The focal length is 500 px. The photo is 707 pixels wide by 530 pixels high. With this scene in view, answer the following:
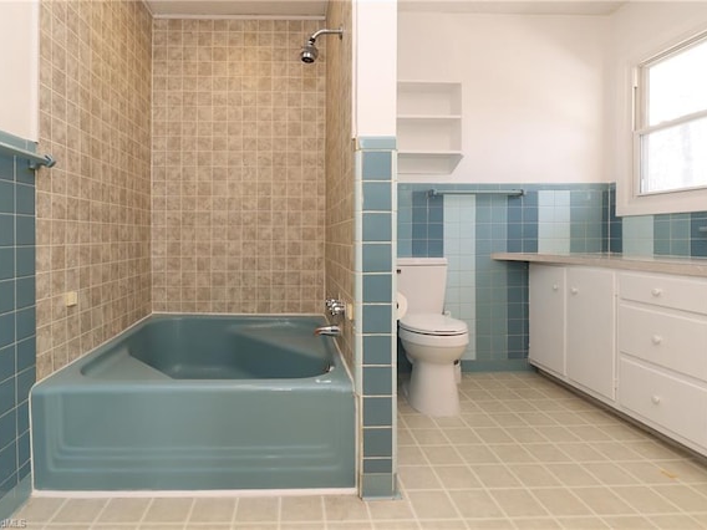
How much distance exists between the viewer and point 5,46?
1631 mm

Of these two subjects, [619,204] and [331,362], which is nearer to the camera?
[331,362]

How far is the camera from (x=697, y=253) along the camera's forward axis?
2.68 meters

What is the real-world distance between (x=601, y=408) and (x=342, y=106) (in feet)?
6.70

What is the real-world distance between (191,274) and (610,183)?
2.87m

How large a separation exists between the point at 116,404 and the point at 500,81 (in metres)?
2.95

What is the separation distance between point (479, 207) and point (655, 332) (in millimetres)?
1485

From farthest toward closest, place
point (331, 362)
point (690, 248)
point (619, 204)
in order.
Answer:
point (619, 204) > point (690, 248) > point (331, 362)

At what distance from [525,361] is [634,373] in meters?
1.16

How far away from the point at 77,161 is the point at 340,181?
1.10m

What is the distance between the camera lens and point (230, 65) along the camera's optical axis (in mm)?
3152

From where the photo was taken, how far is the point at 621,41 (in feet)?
10.7

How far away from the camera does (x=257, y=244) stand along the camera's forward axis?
10.5 feet

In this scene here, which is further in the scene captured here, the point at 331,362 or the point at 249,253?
the point at 249,253

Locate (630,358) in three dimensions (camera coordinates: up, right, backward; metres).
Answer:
(-0.44, 1.30, -2.30)

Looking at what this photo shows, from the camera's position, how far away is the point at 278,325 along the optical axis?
3.05 metres

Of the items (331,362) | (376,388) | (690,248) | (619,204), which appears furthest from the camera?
(619,204)

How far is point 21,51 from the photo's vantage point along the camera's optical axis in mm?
1732

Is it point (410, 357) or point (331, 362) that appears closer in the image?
point (331, 362)

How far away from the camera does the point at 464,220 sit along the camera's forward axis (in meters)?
3.35

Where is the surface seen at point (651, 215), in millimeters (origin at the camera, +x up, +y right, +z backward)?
(305, 1850, -3032)

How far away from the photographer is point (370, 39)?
68.5 inches

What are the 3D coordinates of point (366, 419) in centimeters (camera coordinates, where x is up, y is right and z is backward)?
(-55, 5, -177)
